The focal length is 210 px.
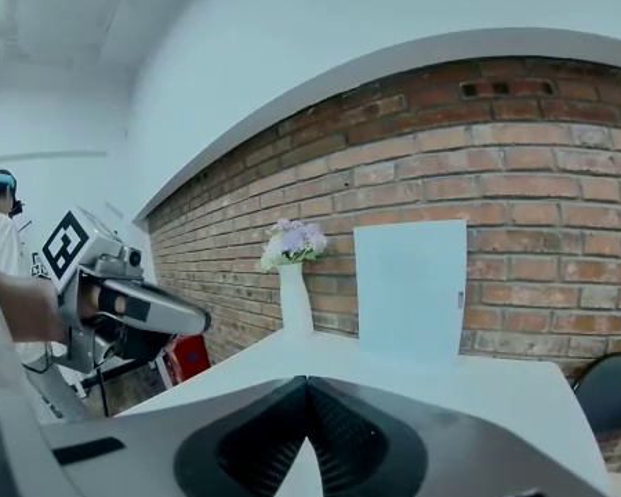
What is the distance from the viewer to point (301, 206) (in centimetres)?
67.3

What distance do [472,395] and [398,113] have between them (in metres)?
0.655

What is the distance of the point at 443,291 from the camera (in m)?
0.392

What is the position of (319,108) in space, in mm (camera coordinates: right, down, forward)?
(29, -439, 603)

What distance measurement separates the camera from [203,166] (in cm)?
90.9

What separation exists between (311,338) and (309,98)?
70.9 centimetres

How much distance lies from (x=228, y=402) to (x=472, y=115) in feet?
2.079

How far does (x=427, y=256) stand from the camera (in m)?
0.409

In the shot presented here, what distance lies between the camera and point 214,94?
670 millimetres

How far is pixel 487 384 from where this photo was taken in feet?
0.961

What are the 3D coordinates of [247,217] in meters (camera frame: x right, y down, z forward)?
(-0.255, -0.130, 0.834)

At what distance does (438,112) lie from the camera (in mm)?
421

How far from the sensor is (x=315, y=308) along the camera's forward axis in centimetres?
66.7

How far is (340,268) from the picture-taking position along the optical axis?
0.606 meters

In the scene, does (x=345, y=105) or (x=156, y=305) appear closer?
(x=156, y=305)

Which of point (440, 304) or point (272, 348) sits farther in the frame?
point (272, 348)

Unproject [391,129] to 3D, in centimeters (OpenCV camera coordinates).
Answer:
(20.5, -31.0, 49.1)

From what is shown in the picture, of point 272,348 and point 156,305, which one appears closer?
point 156,305

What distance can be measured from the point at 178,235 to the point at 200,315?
4.544 ft

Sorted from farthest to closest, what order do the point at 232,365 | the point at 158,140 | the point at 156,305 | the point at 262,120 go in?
the point at 158,140, the point at 262,120, the point at 232,365, the point at 156,305

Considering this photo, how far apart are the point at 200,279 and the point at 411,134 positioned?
1.214m

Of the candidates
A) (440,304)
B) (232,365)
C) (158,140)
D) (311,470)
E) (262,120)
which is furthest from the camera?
(158,140)

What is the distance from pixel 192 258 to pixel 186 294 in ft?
1.051
